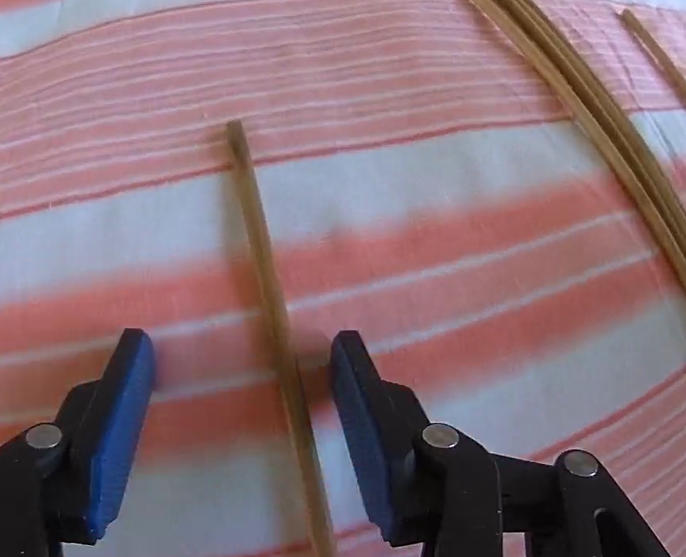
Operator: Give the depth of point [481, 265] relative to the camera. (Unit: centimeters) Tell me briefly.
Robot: From the viewpoint of this photo, point [481, 265] is 14.8 cm away.
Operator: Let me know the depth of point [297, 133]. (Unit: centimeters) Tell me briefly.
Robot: From where the picture was taken, point [297, 133] is about 15.3 cm away.
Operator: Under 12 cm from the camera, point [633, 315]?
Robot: no
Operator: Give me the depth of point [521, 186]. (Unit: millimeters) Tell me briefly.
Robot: Relative to the camera, point [521, 186] sits at a depth of 162 mm.
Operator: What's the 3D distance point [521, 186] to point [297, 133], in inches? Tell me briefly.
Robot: As the crow flies, point [521, 186] to point [297, 133] is 3.2 in.
